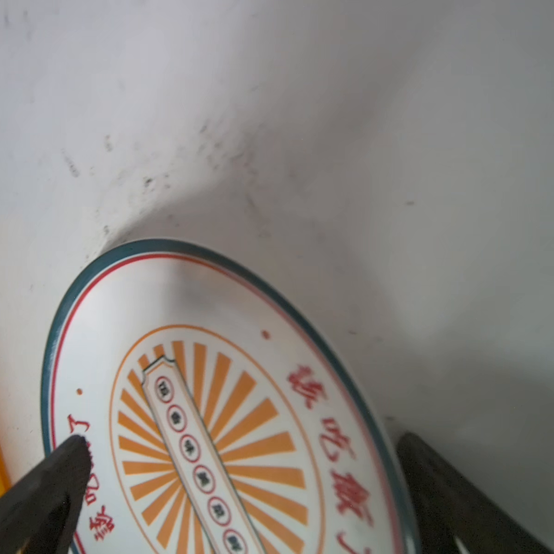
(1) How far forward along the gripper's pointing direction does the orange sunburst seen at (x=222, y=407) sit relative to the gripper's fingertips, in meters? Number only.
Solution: 0.022
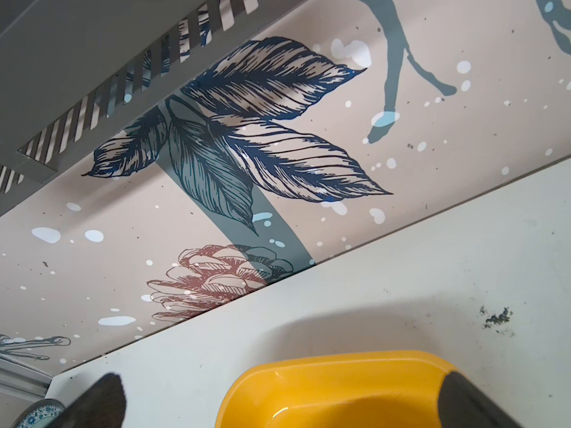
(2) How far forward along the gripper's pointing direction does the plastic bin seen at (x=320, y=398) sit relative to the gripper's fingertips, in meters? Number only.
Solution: 0.158
